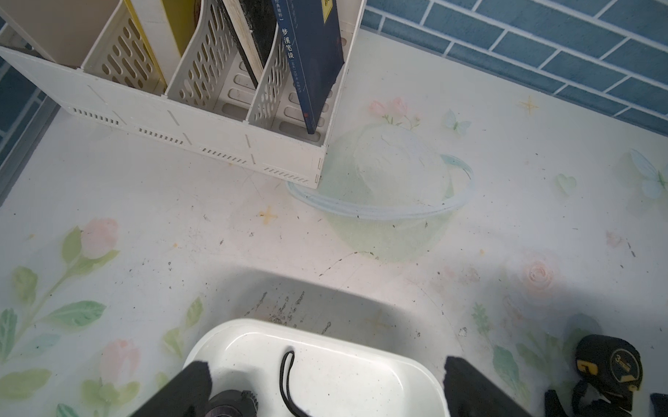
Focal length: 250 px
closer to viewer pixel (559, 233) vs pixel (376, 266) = Pixel (376, 266).
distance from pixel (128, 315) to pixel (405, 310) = 317 mm.
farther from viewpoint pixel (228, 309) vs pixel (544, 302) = Pixel (544, 302).
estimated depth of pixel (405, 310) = 308 mm.
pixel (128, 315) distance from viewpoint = 253 mm.
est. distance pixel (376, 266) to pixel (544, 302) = 246 mm.
